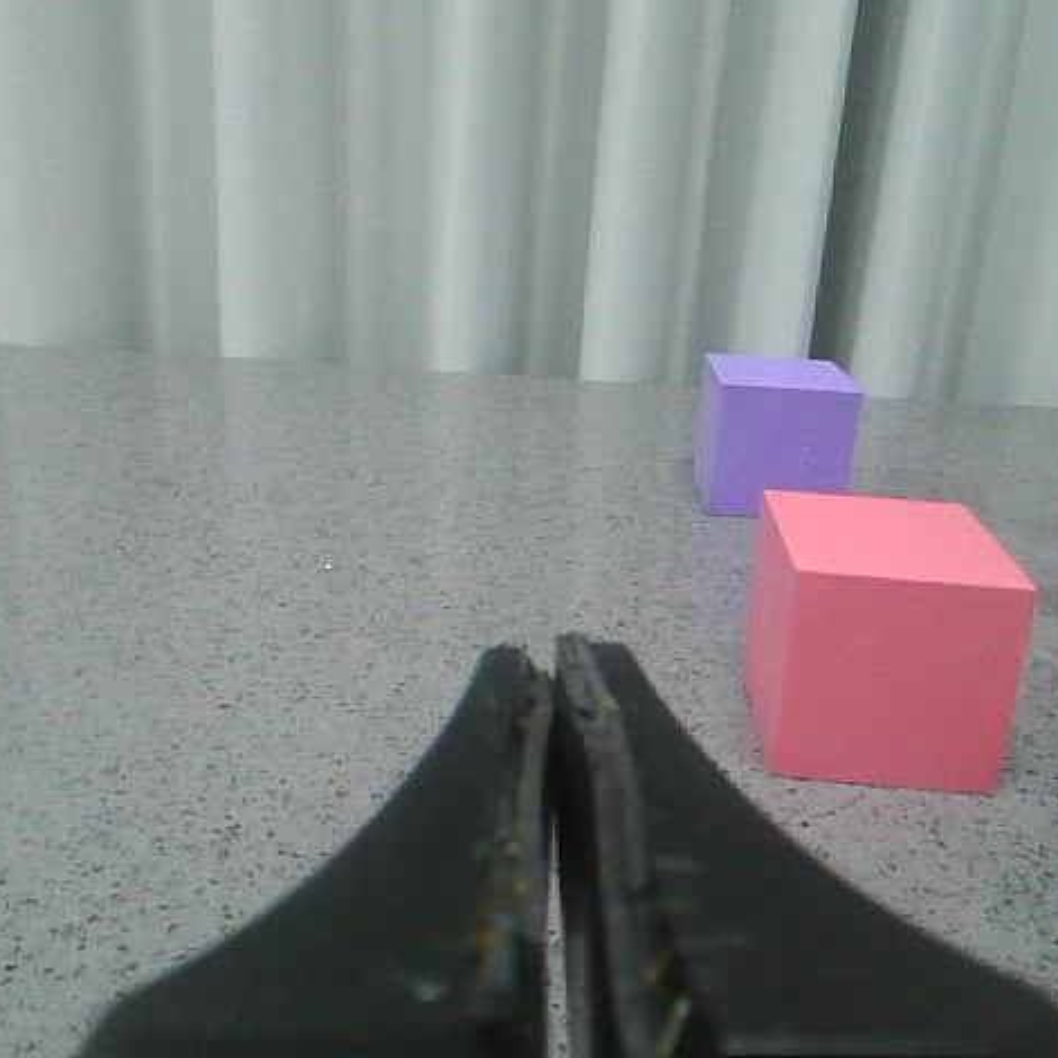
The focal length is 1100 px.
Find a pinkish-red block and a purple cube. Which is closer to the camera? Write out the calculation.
Pinkish-red block: at (890, 609), depth ≈ 28.1 cm
Purple cube: at (780, 418), depth ≈ 47.2 cm
Compare the depths: 28.1 < 47.2
Answer: pinkish-red block
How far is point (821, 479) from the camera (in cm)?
48.2
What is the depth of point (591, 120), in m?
0.699
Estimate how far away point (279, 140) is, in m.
0.687
